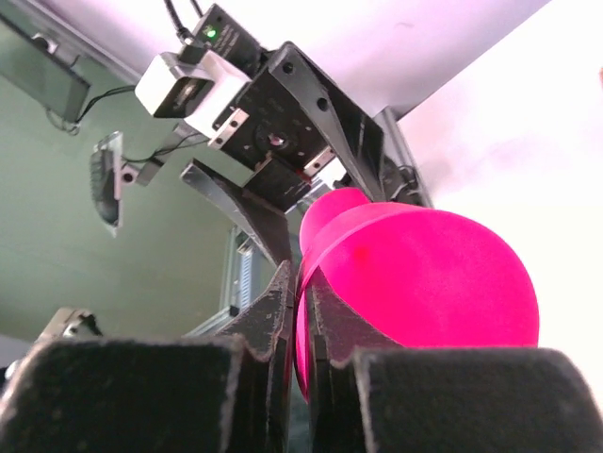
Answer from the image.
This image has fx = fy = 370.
How far does the camera sit from the surface at (252, 13) (m)? Leave out the unit. 0.657
What depth does the camera see the surface at (100, 92) at (m)? Leave out the unit. 0.729
Ranking the surface at (370, 19) and the surface at (23, 206) by distance from the camera, which comes out farther? surface at (23, 206)
